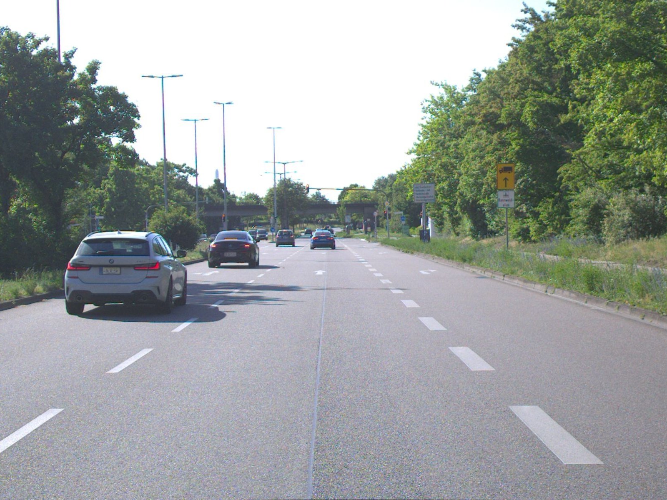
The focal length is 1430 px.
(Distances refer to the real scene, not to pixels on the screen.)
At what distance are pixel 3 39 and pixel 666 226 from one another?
23.7 meters

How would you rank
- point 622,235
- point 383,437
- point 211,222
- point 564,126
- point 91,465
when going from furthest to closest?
point 211,222 > point 564,126 > point 622,235 > point 383,437 > point 91,465

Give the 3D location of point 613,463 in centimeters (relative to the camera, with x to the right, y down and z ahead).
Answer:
(181, 138, 925)

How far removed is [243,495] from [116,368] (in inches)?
304

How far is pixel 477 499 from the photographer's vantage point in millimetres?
8105

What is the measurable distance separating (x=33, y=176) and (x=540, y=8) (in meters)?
36.7

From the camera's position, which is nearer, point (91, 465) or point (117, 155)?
point (91, 465)

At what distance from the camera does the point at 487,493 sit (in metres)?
8.34

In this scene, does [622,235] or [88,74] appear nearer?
[88,74]

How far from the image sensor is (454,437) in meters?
10.5

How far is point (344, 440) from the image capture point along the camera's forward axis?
10.4 m

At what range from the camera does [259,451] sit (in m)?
9.93

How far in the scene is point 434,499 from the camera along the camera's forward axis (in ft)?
26.7

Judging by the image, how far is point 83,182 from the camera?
138 feet

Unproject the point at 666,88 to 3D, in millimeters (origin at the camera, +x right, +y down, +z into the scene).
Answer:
(9384, -4515, 40134)

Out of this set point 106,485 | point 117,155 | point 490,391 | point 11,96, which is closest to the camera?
point 106,485

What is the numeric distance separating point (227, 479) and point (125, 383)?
5.79m

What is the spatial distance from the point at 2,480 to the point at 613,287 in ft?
69.4

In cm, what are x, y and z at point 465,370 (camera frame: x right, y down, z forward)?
(142, 129, 1533)

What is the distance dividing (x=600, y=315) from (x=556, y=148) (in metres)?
41.5

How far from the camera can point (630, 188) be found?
5487cm

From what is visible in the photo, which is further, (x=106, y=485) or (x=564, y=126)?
(x=564, y=126)

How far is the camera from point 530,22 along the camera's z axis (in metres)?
70.3
